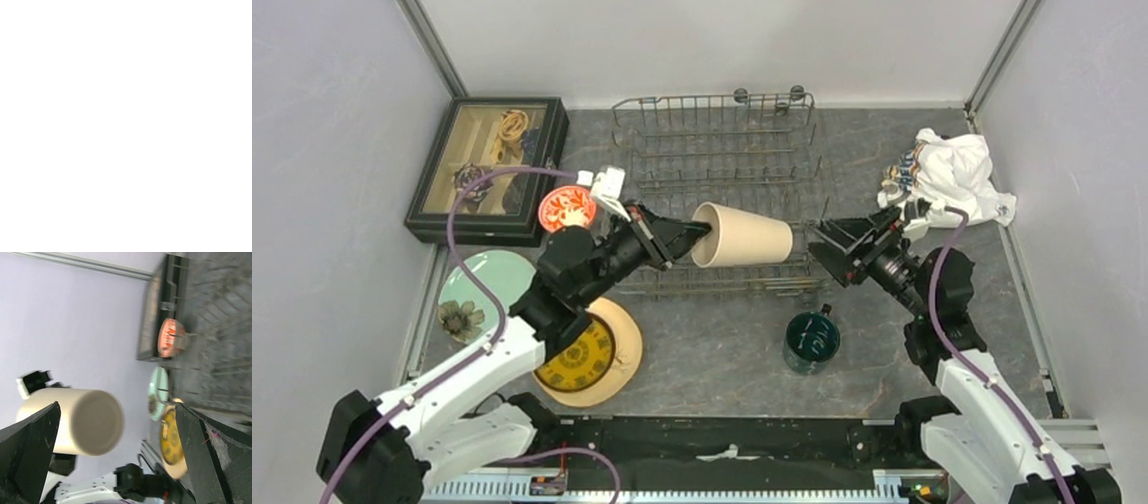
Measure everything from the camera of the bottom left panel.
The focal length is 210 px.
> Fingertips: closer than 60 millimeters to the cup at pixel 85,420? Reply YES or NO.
YES.
